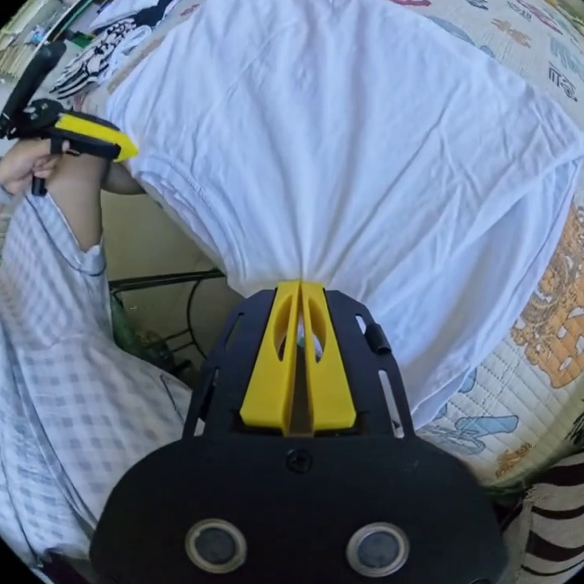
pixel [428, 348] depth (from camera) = 15.5 centimeters.
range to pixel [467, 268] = 13.8 centimeters.
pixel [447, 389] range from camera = 14.5 centimeters.
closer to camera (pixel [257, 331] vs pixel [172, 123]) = Pixel [257, 331].
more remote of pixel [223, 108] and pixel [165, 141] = Pixel [165, 141].
